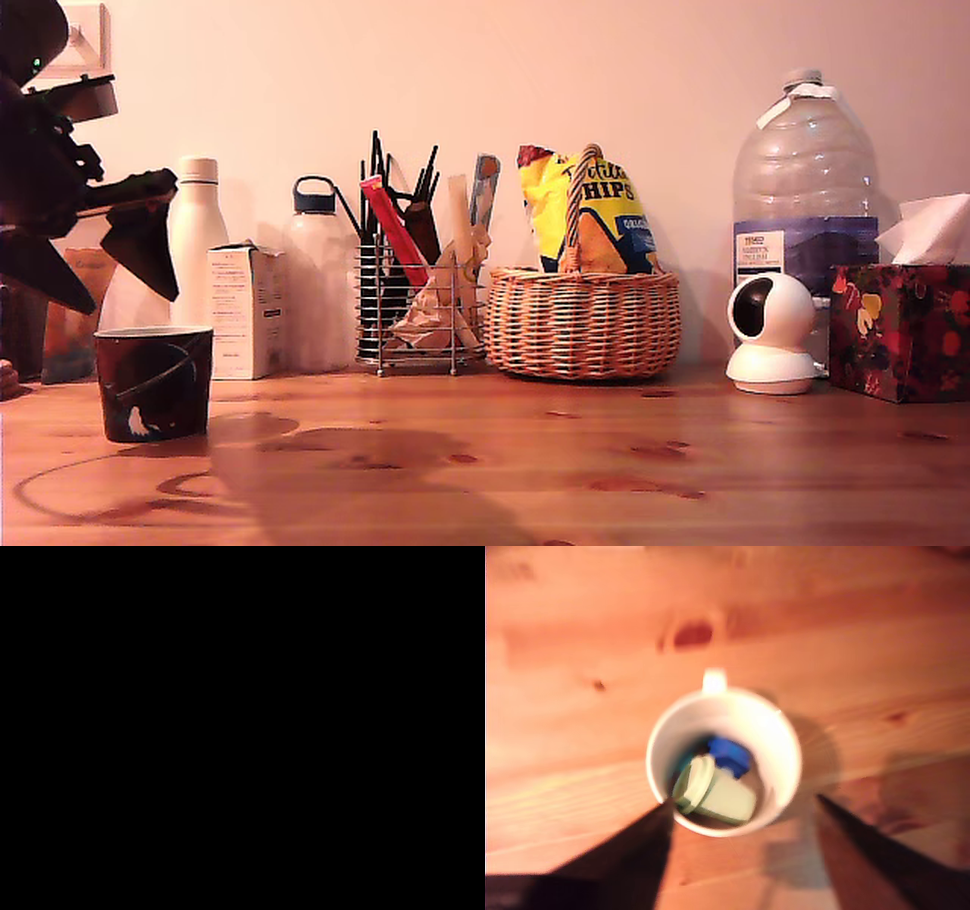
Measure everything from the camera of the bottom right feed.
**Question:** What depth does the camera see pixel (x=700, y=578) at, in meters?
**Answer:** The camera is 0.333 m from pixel (x=700, y=578).

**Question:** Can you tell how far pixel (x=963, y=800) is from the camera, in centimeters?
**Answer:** Close to 27.1 cm.

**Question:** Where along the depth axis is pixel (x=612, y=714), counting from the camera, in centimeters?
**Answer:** 27.3 cm or so.

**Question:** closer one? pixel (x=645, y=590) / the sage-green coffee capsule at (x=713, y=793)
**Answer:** Pretty sure it's the sage-green coffee capsule at (x=713, y=793).

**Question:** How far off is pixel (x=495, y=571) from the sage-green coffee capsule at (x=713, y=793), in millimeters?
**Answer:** Around 296 mm.

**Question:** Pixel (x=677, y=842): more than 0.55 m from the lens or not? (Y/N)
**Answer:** N

